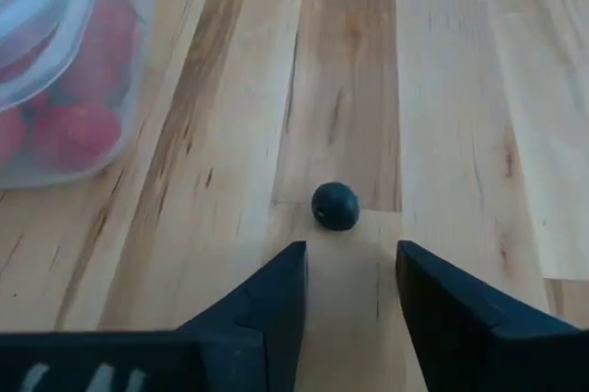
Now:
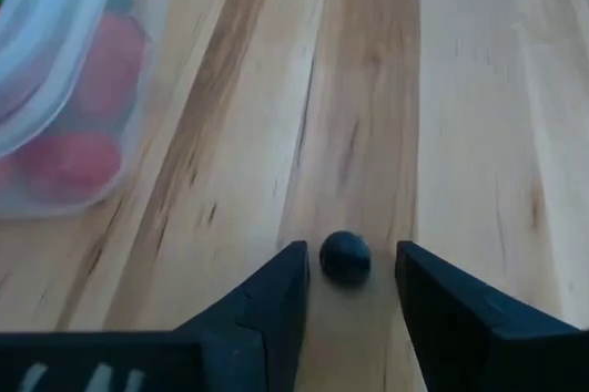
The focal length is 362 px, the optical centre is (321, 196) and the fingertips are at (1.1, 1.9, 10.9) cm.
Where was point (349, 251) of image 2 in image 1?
[339, 200]
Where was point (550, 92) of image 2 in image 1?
[518, 54]
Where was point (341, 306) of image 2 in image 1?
[333, 254]
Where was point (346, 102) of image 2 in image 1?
[329, 71]
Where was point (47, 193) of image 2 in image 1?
[51, 161]
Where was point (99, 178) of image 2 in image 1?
[100, 148]
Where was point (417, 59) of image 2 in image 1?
[394, 31]
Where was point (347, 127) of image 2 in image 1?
[332, 94]
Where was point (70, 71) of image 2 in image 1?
[77, 29]
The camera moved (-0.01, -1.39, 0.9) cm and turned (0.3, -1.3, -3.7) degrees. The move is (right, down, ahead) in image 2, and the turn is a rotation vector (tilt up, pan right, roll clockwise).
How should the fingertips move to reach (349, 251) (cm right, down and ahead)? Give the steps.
Match in image 1: (339, 200)
Lens distortion: small
With the camera's turn undone = (339, 200) rotated by (-0.3, 1.3, 3.7) degrees = (347, 203)
Shift in y = 203 − 251 = -48 px
Pixels from centre = 203 − 196 = 7 px
Depth = (focal length × move down − pixels from centre × move ahead) ÷ shift = (362 × (-1.39) − 7 × 0.9) ÷ (-48) = (-503.18 − 6.3) ÷ (-48) = -509.48 ÷ (-48) = 10.6 cm
Right of the camera = (x − centre x) × depth ÷ focal length = (349 − 321) × 10.6 ÷ 362 = 0.8 cm
Down from the camera = (y − centre y) × depth ÷ focal length = (251 − 196) × 10.6 ÷ 362 = 1.6 cm
From the fingertips = (right, down, depth) − fingertips = (0.8, 1.6, 10.6) − (1.1, 1.9, 10.9) = (-0.3, -0.3, -0.3) cm
Between the fingers? yes
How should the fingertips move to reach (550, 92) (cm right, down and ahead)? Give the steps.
Match in image 1: (518, 54)
Lens distortion: small
With the camera's turn undone = (518, 54) rotated by (-0.3, 1.3, 3.7) degrees = (537, 68)
Shift in y = 68 − 92 = -24 px
Pixels from centre = 68 − 196 = -128 px
Depth = (focal length × move down − pixels from centre × move ahead) ÷ shift = (362 × (-1.39) − (-128) × 0.9) ÷ (-24) = (-503.18 − (-115.2)) ÷ (-24) = -387.98 ÷ (-24) = 16.2 cm
Right of the camera ≈ 10.4 cm
Down from the camera ≈ -4.7 cm
From the fingertips = (right, down, depth) − fingertips = (10.4, -4.7, 16.2) − (1.1, 1.9, 10.9) = (9.3, -6.6, 5.3) cm
Between the fingers? no
